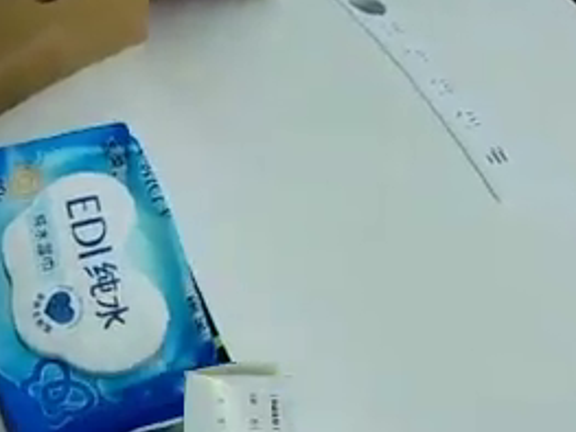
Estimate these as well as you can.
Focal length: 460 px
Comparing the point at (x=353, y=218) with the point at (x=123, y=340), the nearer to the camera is the point at (x=123, y=340).
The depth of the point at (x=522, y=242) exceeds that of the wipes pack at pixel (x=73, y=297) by 136 millimetres.
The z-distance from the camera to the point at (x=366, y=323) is 268 millimetres.
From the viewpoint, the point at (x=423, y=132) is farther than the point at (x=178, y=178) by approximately 75 millimetres.
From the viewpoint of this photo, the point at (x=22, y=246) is 204 millimetres away.
